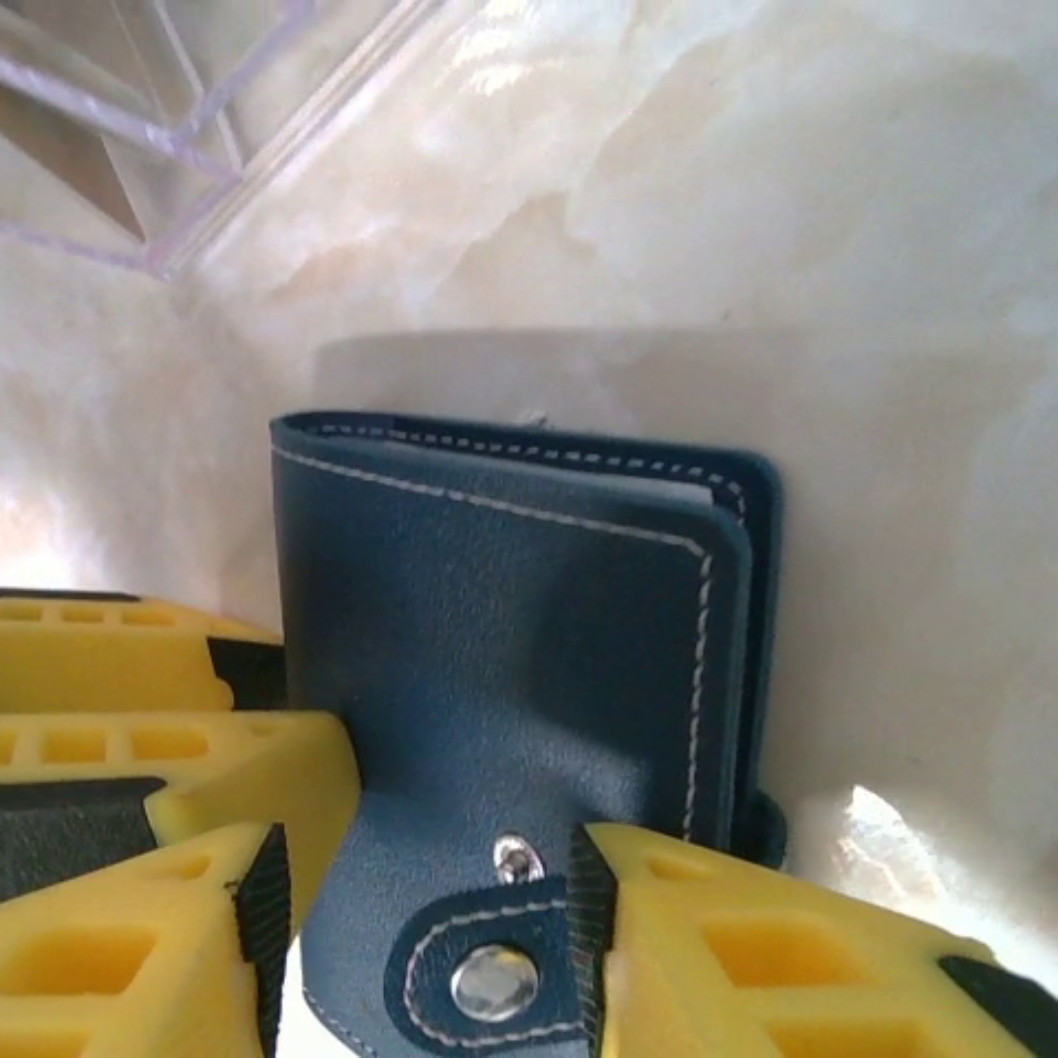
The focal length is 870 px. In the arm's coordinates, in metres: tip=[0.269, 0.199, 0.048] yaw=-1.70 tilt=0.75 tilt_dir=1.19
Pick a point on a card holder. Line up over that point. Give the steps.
Card holder: pixel (530, 611)
Spot straight below the gripper: (544, 785)
Gap right in the image: about -0.003 m
Gap up in the image: about 0.022 m
Image right, in the arm's axes = (cos(yaw), sin(yaw)) = (cos(-1.70), sin(-1.70)) = (-0.129, -0.992)
Image up, in the arm's axes = (-sin(yaw), cos(yaw)) = (0.992, -0.129)
Move = gap right * image right + gap up * image up = -0.003 * (-0.129, -0.992) + 0.022 * (0.992, -0.129) = (0.022, 0.000) m
Goal = tip + move = (0.269, 0.199) + (0.022, 0.000) = (0.291, 0.199) m
Length of the move = sqrt(0.022^2 + 0.000^2) = 0.022 m
Lined up before moving (within 0.02 m)? 0.022 >= 0.02, so no
